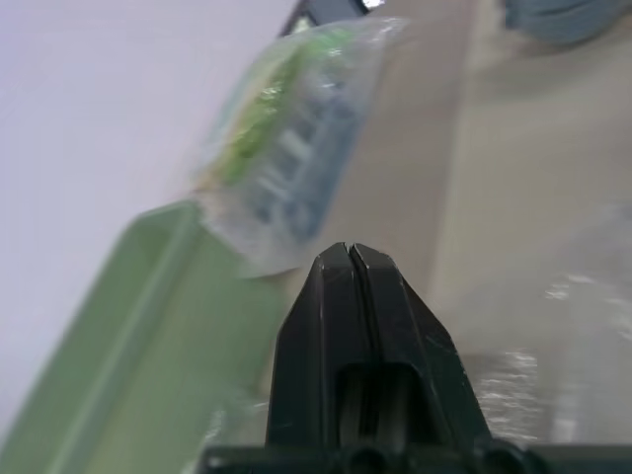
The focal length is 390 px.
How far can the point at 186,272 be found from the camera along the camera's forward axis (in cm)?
29.3

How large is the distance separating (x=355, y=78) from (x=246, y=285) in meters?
0.270

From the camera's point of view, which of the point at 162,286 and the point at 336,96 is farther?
the point at 336,96

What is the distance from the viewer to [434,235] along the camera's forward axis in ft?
0.987

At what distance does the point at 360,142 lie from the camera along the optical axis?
0.431 meters

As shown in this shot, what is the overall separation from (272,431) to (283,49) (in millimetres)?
451

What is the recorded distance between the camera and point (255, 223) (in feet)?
1.174

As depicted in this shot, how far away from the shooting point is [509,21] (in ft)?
1.122

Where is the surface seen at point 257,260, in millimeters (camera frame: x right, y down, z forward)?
(-50, 19, 339)

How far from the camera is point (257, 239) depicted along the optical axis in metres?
0.352

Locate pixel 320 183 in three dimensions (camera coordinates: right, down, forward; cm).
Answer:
(0.6, -5.6, 40.2)

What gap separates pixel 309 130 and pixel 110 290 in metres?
0.255

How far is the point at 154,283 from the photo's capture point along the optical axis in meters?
0.276

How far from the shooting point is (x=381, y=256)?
0.082 meters

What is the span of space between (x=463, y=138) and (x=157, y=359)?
0.303 m

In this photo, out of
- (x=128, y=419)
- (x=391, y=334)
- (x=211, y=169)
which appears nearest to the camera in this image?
(x=391, y=334)

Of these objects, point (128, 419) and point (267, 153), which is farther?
point (267, 153)

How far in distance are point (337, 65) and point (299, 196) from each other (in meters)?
0.164

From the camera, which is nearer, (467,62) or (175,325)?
(175,325)

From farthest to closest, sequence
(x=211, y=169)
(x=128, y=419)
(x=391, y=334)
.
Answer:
(x=211, y=169) → (x=128, y=419) → (x=391, y=334)

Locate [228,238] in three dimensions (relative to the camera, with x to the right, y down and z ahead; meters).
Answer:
(-0.077, 0.000, 0.349)

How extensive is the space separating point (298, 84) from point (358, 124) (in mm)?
80

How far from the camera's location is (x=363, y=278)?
7.5cm
